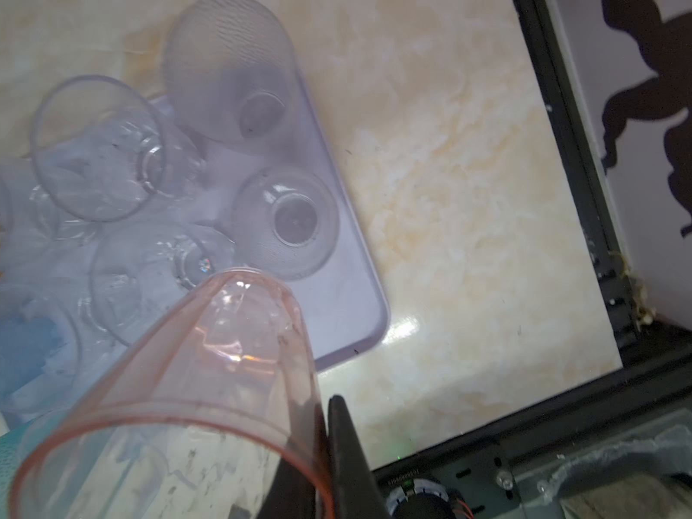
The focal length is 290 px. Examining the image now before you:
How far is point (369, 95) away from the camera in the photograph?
261 millimetres

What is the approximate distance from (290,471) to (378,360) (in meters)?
0.238

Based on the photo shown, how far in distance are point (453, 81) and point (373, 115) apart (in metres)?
0.078

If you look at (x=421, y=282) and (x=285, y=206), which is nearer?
(x=285, y=206)

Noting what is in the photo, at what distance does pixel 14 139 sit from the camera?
237mm

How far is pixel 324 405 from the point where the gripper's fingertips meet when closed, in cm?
21.8

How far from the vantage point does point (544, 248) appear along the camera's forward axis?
29.4cm

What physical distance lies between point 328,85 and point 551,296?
0.927 ft

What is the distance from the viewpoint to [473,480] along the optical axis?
1.021 feet

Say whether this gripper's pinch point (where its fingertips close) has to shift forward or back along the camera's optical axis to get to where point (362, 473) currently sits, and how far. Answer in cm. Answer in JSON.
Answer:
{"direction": "back", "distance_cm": 3.0}

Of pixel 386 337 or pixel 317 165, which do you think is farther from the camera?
pixel 386 337

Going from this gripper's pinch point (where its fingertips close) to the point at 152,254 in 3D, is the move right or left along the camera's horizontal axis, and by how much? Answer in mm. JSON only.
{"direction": "left", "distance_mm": 172}

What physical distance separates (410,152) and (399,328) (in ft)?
0.516

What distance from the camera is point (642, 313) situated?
0.347 metres

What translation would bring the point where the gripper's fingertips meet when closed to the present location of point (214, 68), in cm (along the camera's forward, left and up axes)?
(6.1, 6.6, 14.9)

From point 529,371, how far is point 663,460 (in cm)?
15.4

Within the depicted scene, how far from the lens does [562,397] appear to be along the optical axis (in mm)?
314

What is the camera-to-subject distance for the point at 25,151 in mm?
239

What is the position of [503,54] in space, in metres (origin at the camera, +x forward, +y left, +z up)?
(0.267, -0.140, 0.173)

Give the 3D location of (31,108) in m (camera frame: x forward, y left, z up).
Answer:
(0.235, 0.286, 0.128)

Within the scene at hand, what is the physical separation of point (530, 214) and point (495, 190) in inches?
1.56

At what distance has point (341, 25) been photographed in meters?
0.251

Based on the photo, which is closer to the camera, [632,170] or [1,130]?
[1,130]

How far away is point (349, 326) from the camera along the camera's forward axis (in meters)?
0.284

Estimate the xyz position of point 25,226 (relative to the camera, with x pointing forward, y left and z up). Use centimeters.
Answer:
(24.5, 29.8, 2.8)
